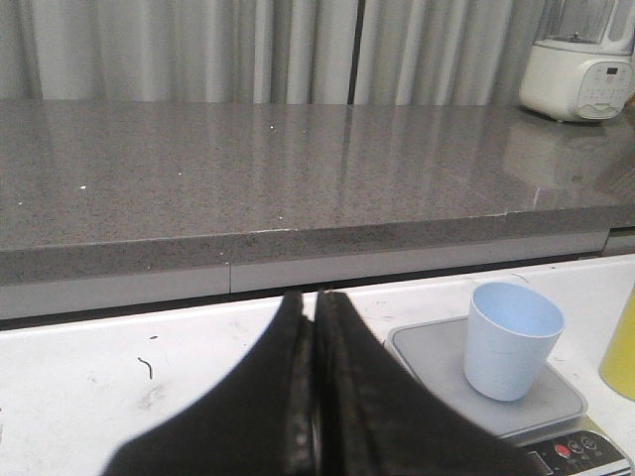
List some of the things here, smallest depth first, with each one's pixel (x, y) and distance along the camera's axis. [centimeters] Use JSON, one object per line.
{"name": "digital kitchen scale", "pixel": [551, 422], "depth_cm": 41.8}
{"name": "light blue cup", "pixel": [512, 329], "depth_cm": 44.1}
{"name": "white blender", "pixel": [579, 68], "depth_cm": 110.8}

